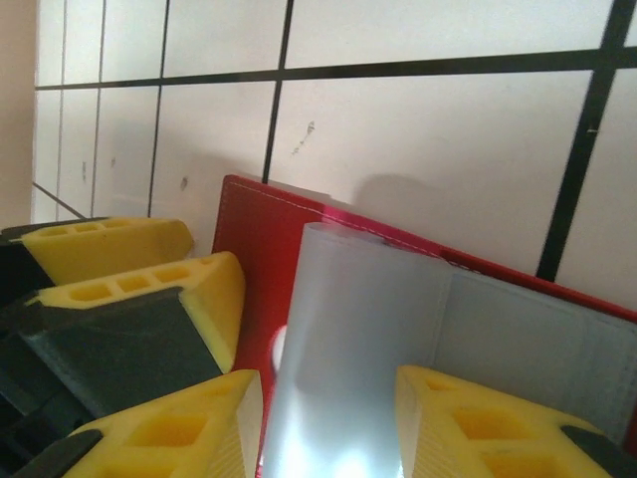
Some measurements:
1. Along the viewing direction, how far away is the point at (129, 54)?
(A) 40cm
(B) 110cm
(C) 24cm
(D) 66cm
C
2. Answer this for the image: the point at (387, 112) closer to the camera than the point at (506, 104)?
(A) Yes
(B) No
B
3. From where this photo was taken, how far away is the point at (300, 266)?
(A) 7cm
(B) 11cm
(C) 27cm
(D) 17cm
B
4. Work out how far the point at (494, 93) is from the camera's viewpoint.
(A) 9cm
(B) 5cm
A
